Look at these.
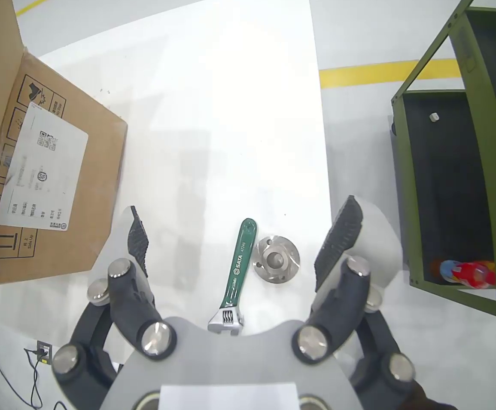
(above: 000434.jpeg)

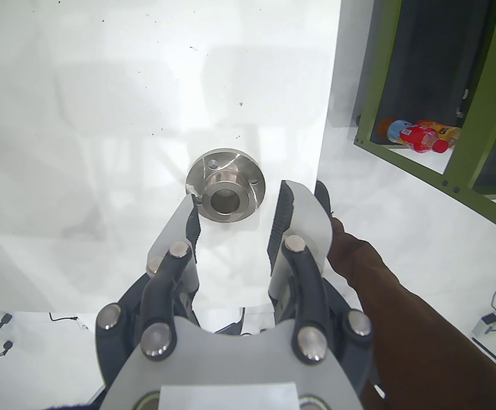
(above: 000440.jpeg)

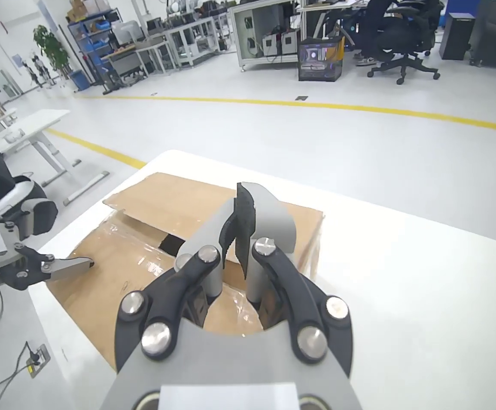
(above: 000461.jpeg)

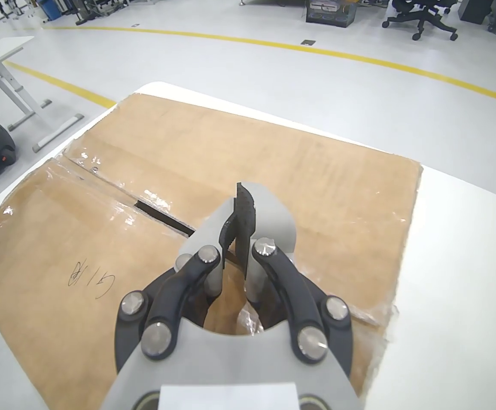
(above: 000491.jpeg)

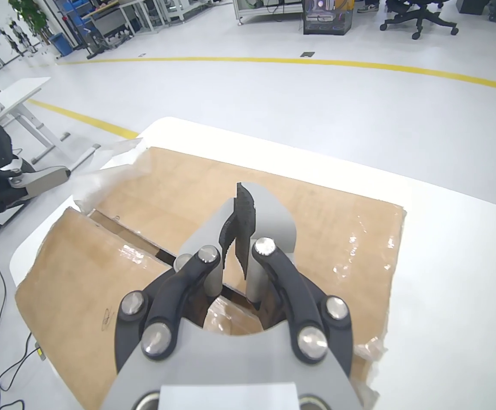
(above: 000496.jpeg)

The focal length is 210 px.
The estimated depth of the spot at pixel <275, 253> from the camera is 3.4 inches.
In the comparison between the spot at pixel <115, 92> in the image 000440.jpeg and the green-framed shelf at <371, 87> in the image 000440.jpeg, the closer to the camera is the spot at pixel <115, 92> in the image 000440.jpeg.
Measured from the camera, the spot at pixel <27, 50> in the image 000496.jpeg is 179.5 inches away.
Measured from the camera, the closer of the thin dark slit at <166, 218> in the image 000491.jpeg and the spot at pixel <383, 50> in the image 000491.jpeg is the thin dark slit at <166, 218> in the image 000491.jpeg.
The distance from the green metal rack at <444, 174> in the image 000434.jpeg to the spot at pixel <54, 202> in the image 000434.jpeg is 39.2 inches.
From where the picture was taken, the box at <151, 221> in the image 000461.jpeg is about 10.6 inches away.
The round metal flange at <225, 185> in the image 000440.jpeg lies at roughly 5.1 inches from the camera.
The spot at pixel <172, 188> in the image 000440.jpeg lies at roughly 6.1 inches from the camera.
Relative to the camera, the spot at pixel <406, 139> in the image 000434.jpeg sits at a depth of 27.3 inches.
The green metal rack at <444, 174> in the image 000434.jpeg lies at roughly 26.2 inches from the camera.
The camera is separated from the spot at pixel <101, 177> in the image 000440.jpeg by 5.7 inches.
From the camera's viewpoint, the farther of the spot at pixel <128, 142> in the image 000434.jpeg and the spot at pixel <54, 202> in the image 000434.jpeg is the spot at pixel <128, 142> in the image 000434.jpeg.
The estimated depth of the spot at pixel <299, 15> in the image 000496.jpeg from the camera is 101.6 inches.
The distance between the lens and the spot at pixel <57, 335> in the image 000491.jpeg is 4.5 inches.
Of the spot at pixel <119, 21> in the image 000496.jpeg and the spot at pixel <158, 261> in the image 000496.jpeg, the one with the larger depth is the spot at pixel <119, 21> in the image 000496.jpeg.
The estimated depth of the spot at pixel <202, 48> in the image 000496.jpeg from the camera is 102.1 inches.
